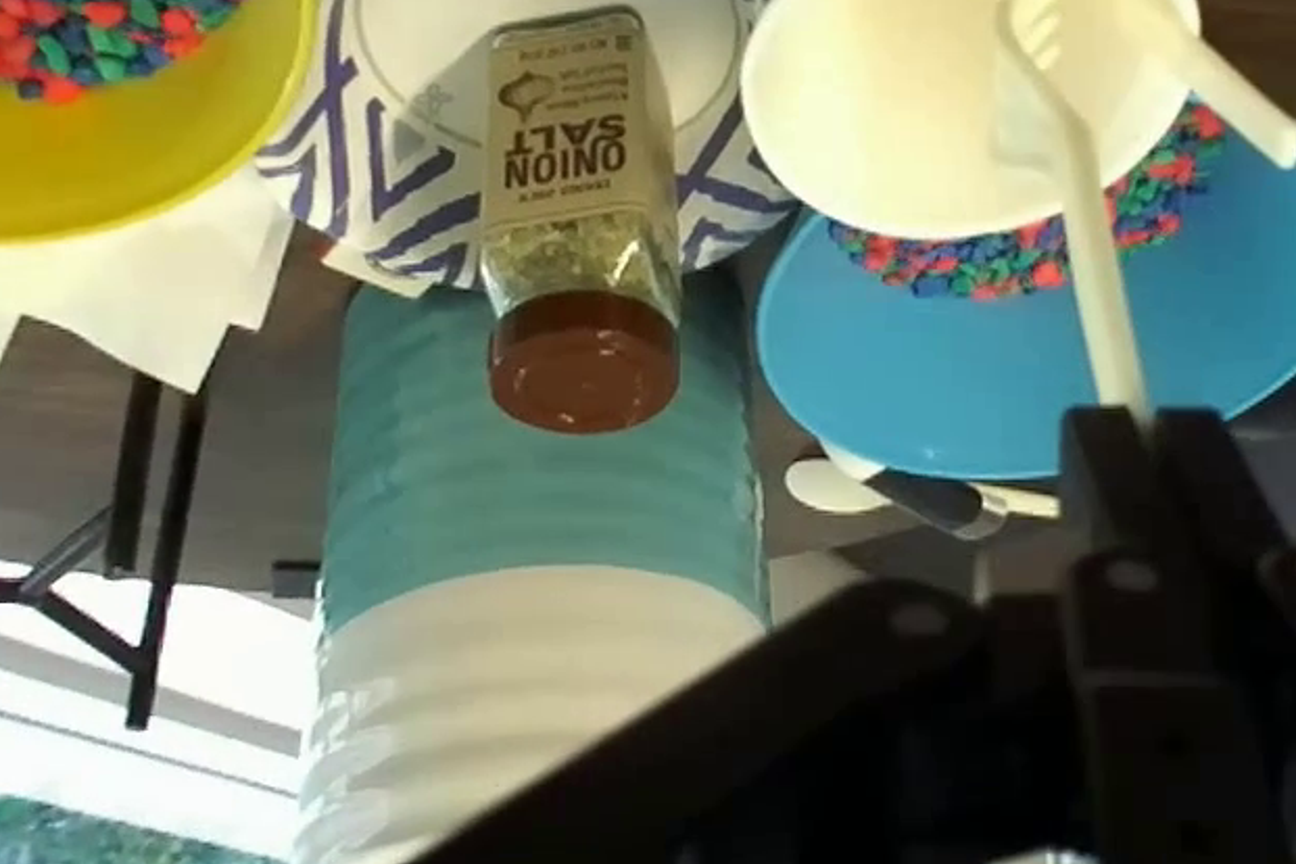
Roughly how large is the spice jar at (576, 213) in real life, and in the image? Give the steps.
Actual size ≈ 11.3 cm
Edge pixels: (568, 17), (587, 432)
Apparent size = √((587 - 568)² + (432 - 17)²) = 415 px
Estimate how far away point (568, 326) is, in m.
0.354
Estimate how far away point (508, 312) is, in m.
0.361
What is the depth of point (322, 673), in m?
0.423
